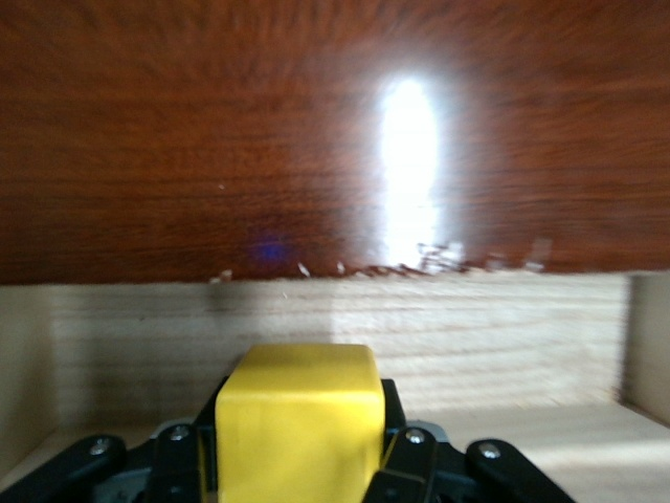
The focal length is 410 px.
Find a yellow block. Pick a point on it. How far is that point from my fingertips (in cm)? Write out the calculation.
Where the fingertips would meet: at (311, 400), depth ≈ 16.4 cm
Yellow block: at (300, 406), depth ≈ 11.8 cm
Ahead = object depth − fingertip depth = 11.8 − 16.4 = -4.6 cm
Right of the fingertips ≈ 0.0 cm
Down from the fingertips ≈ -1.5 cm
Distance = √(ahead² + right² + down²) = √((-4.6)² + 0.0² + (-1.5)²) = 4.8 cm
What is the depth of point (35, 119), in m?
0.101
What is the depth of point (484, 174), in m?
0.115
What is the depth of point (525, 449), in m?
0.180
